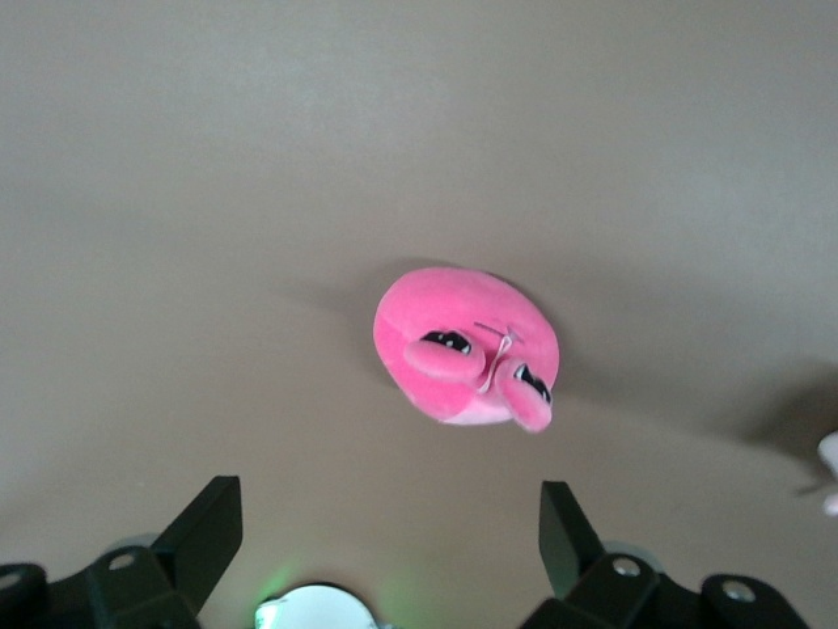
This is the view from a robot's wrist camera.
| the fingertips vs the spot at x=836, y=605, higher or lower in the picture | higher |
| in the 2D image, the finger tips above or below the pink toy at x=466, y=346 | below |
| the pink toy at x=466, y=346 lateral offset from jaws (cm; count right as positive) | 4 |
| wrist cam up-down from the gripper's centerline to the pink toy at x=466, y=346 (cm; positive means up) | 2 |
